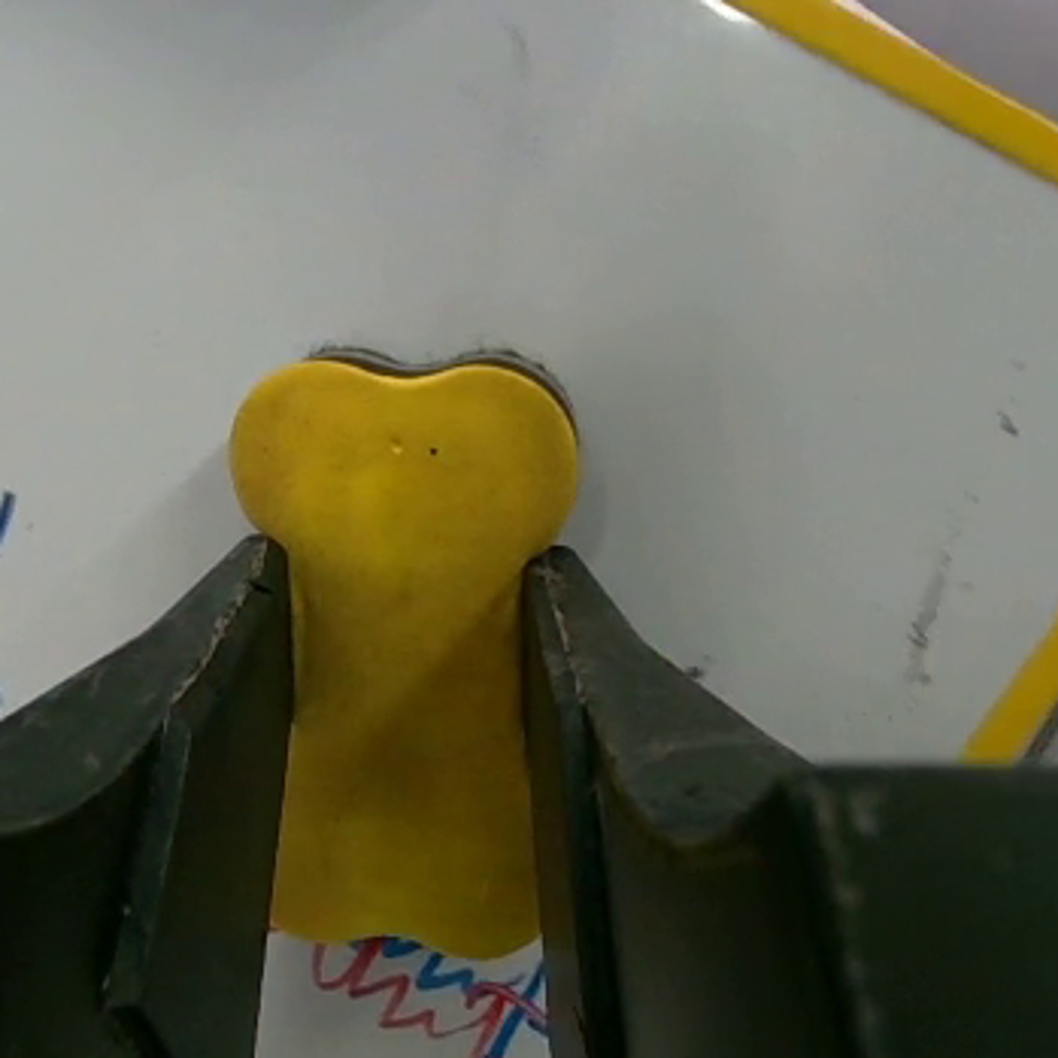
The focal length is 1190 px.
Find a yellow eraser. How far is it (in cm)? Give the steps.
Pixel: (407, 492)
Opposite edges: (395, 933), (406, 376)
Size in the image = √((406 − 395)² + (933 − 376)²) = 557 px
True size ≈ 6.4 cm
Distance from the camera = focal length × true size / size in the image = 1190 × 6.4 / 557 = 13.7 cm
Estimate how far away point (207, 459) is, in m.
0.15
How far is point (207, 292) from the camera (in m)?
0.14
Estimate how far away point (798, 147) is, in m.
0.14
